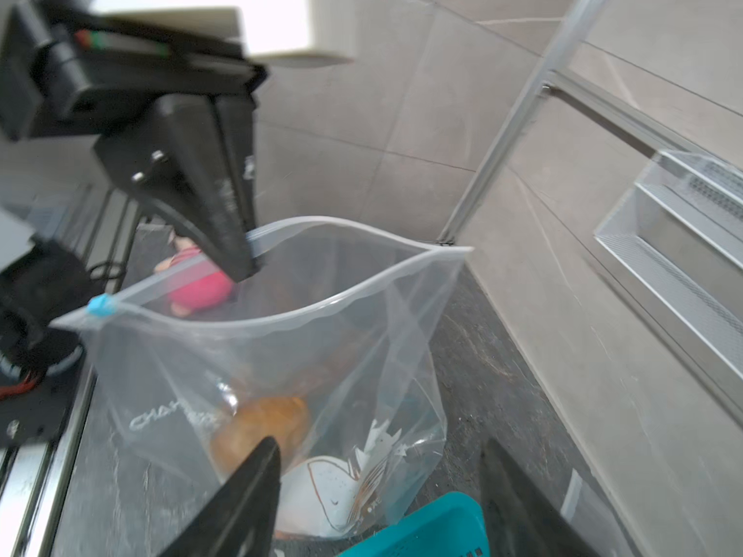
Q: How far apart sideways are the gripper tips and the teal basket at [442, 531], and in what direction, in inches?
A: right by 2.4 inches
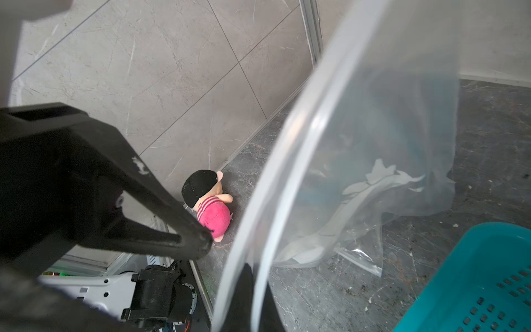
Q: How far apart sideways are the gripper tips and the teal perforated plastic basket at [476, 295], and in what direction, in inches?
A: right by 11.2 inches
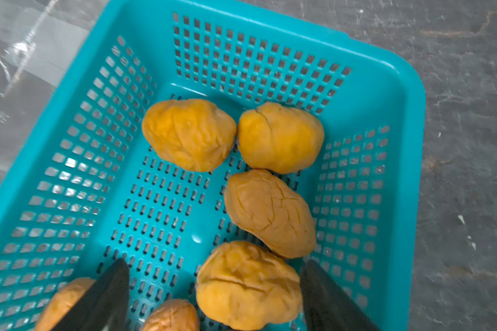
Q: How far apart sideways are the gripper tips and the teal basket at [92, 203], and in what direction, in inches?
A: left by 4.7 inches
